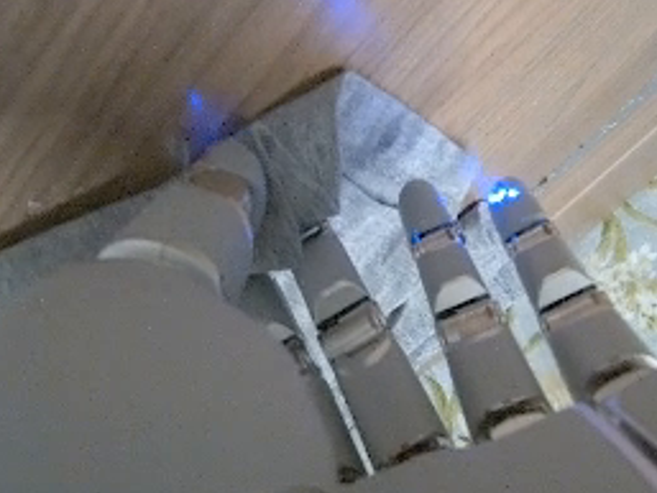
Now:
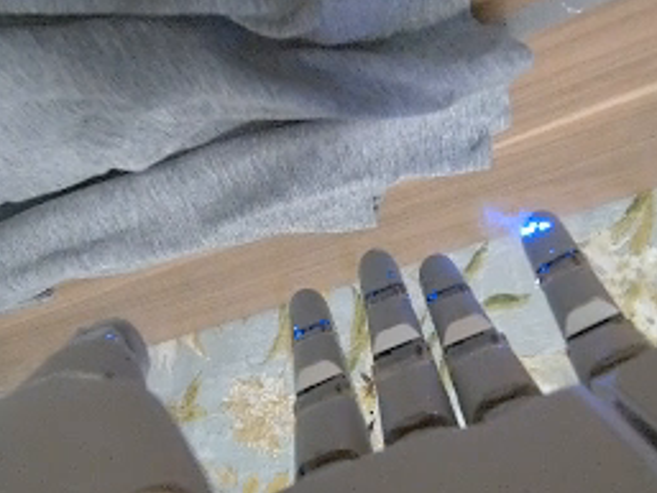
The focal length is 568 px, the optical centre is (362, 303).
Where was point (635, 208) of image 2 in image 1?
[607, 229]
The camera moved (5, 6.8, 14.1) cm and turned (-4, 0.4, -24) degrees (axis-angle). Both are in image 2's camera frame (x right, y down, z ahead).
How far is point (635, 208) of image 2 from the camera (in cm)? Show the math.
Same point in image 1: (607, 229)
Lens distortion: small, but non-square pixels can throw off triangulation
Depth by eye ≈ 45.5 cm
